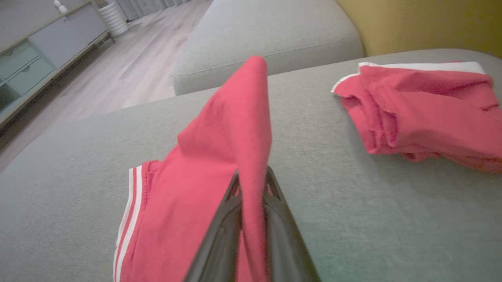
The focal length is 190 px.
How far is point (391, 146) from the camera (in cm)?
17.0
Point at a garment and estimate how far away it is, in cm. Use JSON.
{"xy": [426, 112], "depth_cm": 16.6}
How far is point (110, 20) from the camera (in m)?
2.614
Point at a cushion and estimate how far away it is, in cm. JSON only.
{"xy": [299, 32], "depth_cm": 51.8}
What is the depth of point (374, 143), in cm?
18.4
